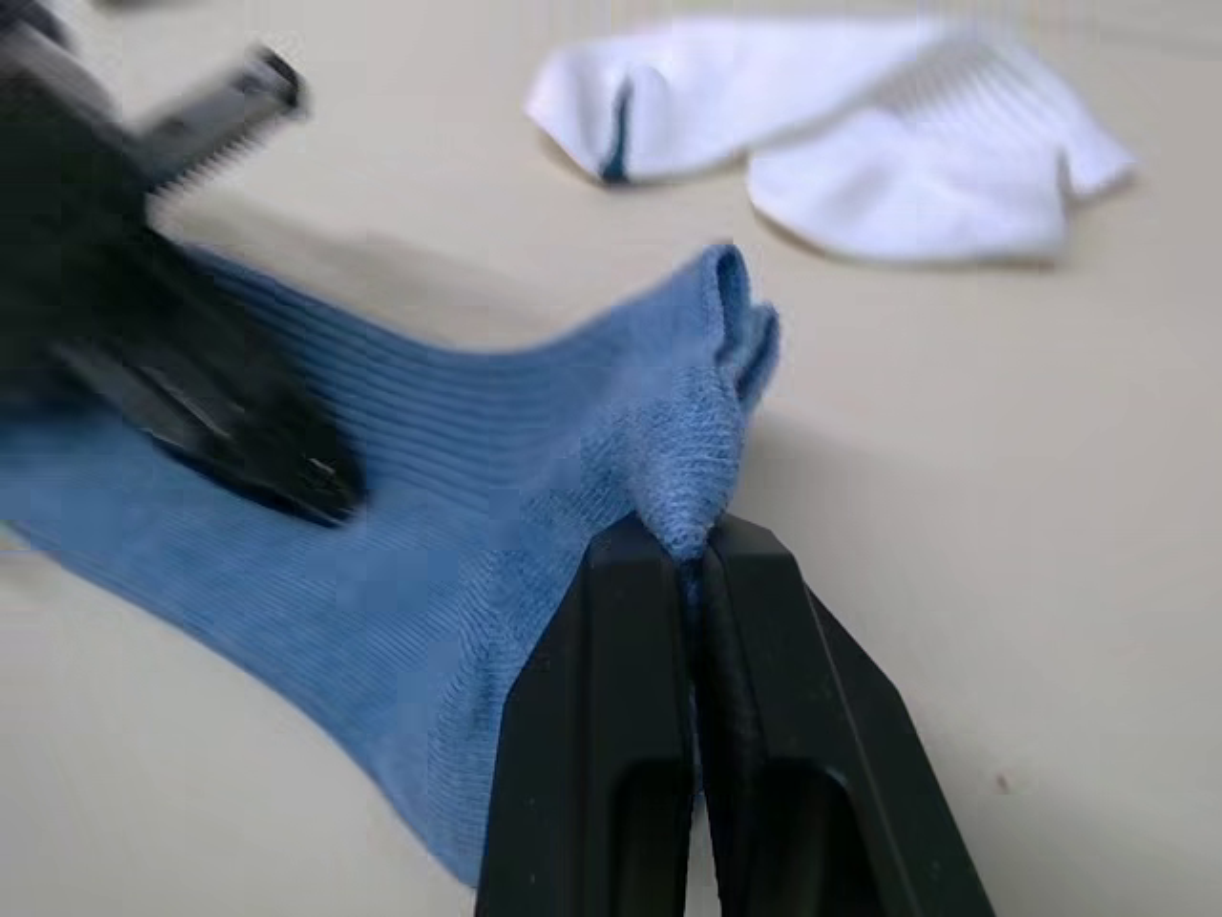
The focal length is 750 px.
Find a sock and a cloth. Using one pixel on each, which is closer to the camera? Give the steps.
Sock: pixel (396, 621), depth ≈ 13.1 cm
Cloth: pixel (919, 138), depth ≈ 21.6 cm
Compare the depths: 13.1 < 21.6
Closer to the camera: sock
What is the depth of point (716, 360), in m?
0.10
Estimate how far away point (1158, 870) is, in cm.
11.2
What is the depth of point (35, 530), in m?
0.16
